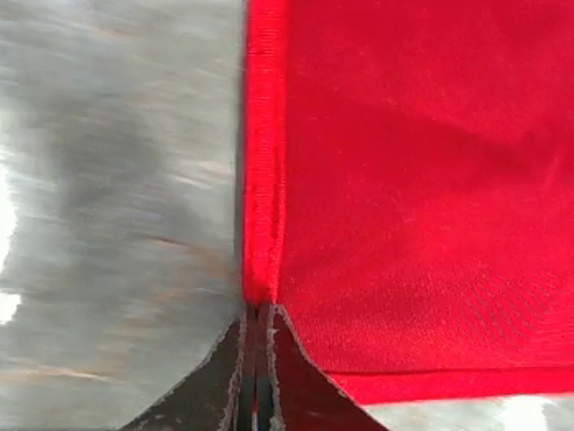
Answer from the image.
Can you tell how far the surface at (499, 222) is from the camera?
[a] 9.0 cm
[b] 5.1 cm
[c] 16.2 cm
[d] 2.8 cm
c

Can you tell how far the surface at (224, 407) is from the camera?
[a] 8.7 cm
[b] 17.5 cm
a

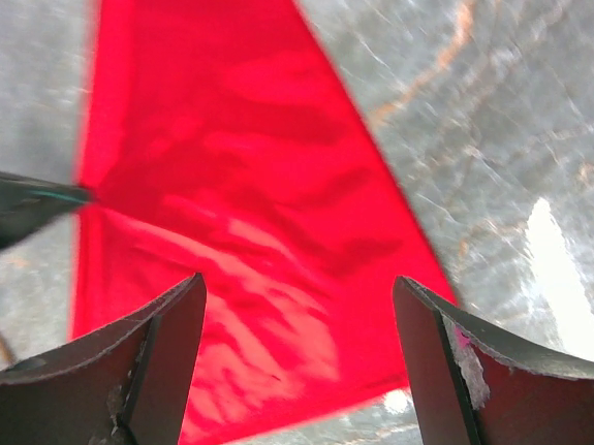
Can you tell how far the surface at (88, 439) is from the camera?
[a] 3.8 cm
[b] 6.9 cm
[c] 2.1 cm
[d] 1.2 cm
b

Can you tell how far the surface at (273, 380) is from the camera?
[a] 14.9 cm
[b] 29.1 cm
b

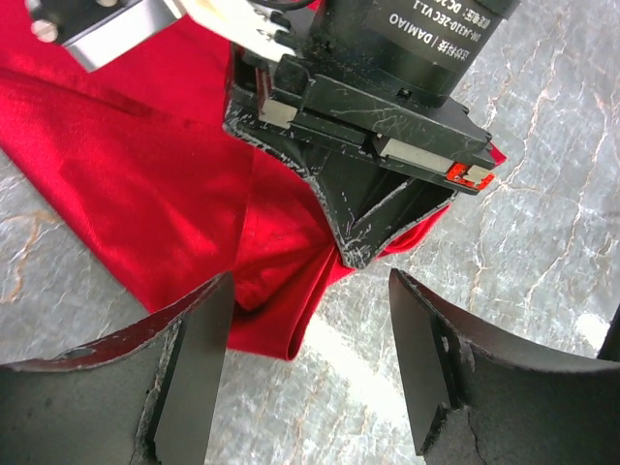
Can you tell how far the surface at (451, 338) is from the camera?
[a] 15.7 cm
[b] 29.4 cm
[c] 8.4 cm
c

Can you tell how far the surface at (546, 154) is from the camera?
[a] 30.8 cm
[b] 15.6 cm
a

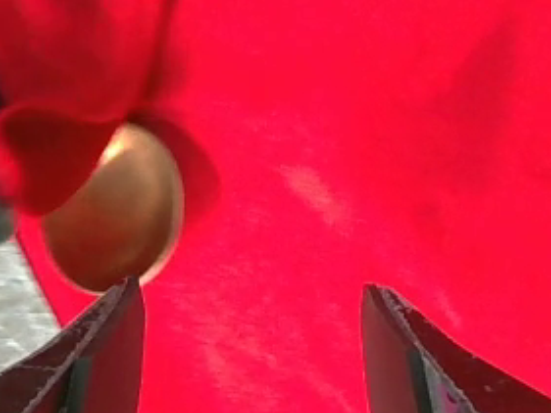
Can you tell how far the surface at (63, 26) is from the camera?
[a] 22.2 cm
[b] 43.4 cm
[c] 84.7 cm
a

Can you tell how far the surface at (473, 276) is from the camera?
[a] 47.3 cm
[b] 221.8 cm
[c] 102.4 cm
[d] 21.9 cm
d

